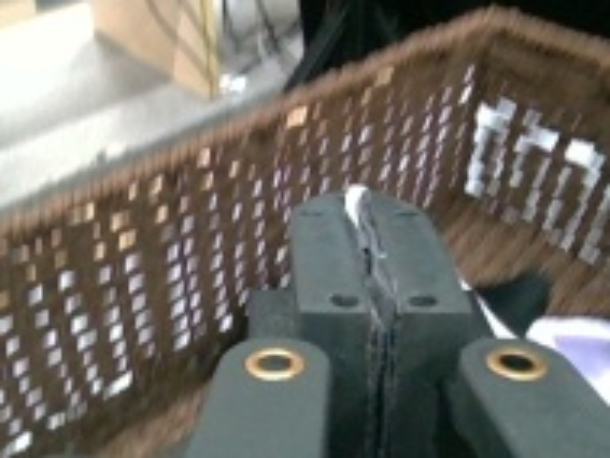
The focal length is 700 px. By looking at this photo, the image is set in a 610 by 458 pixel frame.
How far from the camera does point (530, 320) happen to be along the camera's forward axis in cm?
28.8

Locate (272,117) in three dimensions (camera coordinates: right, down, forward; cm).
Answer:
(-1.4, -4.6, 28.8)

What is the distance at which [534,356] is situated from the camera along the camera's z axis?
0.232ft

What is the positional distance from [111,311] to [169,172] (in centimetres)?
6.3

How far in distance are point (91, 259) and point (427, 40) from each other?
0.190 metres

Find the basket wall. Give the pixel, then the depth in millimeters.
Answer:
(82,311), 271 millimeters

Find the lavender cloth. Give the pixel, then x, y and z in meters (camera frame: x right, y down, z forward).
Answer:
(595,353), at (0.113, 0.048, 0.278)

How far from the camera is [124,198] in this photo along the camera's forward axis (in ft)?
0.844

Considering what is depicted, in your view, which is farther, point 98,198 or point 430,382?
point 98,198

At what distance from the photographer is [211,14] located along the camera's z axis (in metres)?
1.594

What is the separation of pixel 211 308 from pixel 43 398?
0.270 ft

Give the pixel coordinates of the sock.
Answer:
(356, 198)

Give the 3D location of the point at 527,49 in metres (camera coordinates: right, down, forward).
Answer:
(0.108, -0.088, 0.344)

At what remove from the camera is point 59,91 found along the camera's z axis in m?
1.709

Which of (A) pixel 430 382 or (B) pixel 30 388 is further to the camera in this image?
(B) pixel 30 388

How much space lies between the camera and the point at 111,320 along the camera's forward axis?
0.285 m

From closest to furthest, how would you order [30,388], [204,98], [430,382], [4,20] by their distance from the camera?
[430,382] → [30,388] → [4,20] → [204,98]

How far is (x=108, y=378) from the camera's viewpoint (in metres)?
0.304

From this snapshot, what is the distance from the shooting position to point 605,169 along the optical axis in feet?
1.131

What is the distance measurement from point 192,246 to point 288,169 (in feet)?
0.181
